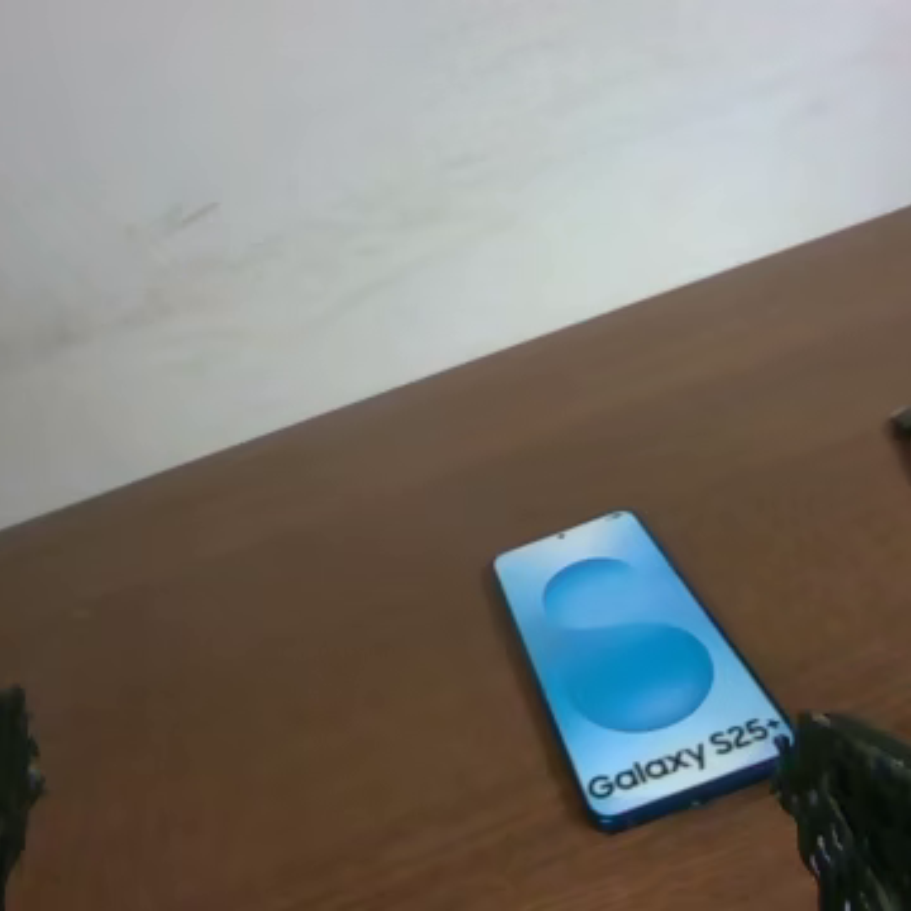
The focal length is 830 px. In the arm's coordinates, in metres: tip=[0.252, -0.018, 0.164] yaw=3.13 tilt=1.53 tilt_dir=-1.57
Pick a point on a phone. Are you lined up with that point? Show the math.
Phone: at (669, 719)
Spot straight below the gripper: below the image
Gap right in the image ≈ 0.038 m
Gap up in the image ≈ 0.148 m
Image right, in the arm's axes = (cos(yaw), sin(yaw)) = (cos(3.13), sin(3.13)) = (-1.000, 0.012)
Image up, in the arm's axes = (-sin(yaw), cos(yaw)) = (-0.012, -1.000)
Move = gap right · image right + gap up · image up = 0.038 · (-1.000, 0.012) + 0.148 · (-0.012, -1.000) = (-0.040, -0.148) m
New position = tip + move = (0.252, -0.018) + (-0.040, -0.148) = (0.212, -0.166) m
Distance to move = √((-0.040)² + (-0.148)²) = 0.153 m
Lined up (within 0.02 m)? 0.153 ≥ 0.02, so no
